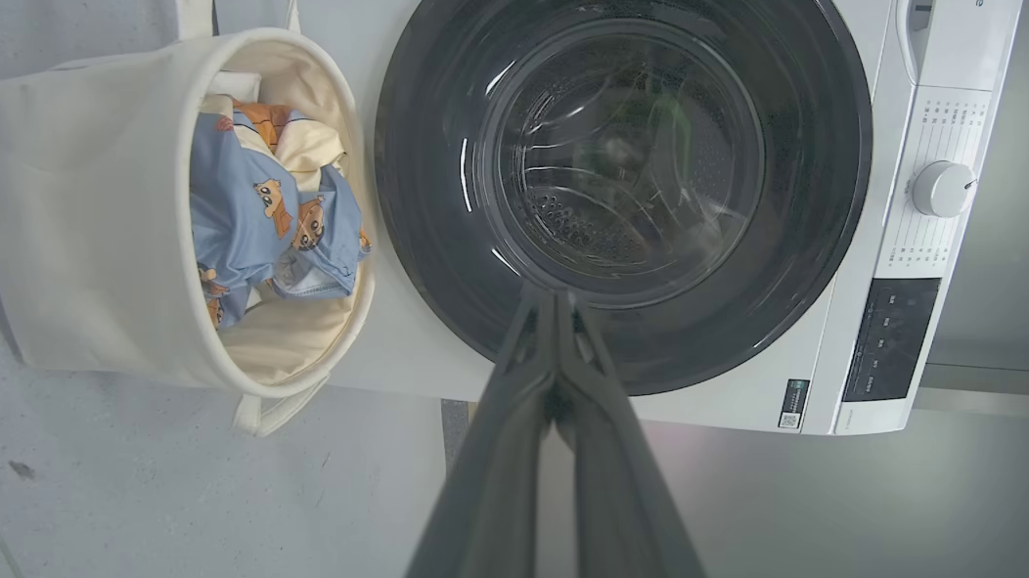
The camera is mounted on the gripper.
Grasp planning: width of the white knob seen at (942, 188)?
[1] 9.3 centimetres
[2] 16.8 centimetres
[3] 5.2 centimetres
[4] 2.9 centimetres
3
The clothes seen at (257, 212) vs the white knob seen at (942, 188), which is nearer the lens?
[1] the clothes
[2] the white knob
1
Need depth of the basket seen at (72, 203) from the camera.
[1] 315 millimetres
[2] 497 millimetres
1
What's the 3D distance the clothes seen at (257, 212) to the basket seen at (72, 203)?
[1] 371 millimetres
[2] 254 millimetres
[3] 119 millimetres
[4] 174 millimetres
3
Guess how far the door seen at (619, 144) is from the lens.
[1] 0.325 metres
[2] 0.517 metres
2
